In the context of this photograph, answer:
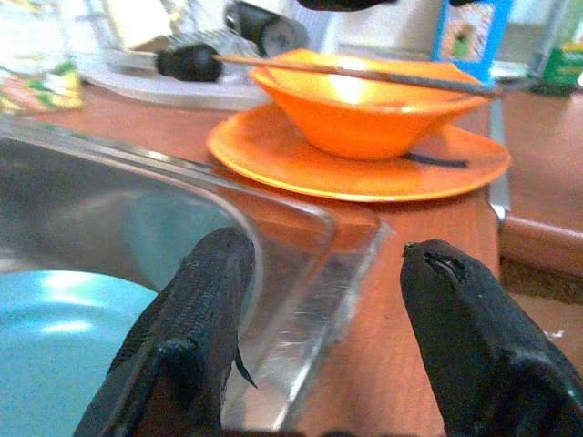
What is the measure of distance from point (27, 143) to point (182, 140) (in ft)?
0.407

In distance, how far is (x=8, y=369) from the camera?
248mm

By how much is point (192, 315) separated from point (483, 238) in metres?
0.208

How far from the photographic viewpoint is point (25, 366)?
25.1 centimetres

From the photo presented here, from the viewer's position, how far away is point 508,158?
0.896ft

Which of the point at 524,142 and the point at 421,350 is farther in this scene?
the point at 524,142

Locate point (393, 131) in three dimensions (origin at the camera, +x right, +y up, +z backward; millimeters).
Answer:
(67, 60, -241)

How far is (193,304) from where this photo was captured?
65 millimetres

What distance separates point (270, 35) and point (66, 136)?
1.062ft

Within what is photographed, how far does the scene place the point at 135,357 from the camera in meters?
0.058

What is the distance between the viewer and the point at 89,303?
29.5 cm

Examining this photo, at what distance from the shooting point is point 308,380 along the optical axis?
134 mm

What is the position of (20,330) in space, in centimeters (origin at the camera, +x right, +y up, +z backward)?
(-20.0, -7.9, -26.8)

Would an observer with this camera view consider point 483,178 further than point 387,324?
Yes

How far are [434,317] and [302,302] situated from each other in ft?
0.285

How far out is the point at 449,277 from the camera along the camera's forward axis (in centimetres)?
7.7

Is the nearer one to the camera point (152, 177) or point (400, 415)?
point (400, 415)
